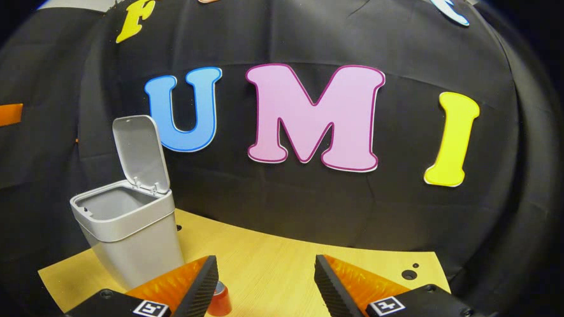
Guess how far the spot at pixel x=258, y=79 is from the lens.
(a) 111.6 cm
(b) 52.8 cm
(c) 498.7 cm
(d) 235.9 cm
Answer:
(b)
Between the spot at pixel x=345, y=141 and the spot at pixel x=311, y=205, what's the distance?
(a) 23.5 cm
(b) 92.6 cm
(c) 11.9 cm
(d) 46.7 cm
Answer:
(a)
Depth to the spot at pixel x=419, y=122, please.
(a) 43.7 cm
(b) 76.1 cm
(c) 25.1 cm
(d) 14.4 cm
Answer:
(a)
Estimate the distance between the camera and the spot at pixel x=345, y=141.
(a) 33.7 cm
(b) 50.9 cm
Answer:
(b)
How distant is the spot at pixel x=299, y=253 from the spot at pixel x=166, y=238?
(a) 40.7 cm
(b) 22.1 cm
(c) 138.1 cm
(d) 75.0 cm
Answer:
(a)
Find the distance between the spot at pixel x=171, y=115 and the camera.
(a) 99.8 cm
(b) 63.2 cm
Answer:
(b)
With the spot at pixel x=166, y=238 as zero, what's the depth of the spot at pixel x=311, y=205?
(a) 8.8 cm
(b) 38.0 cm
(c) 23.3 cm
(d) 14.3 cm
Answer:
(c)
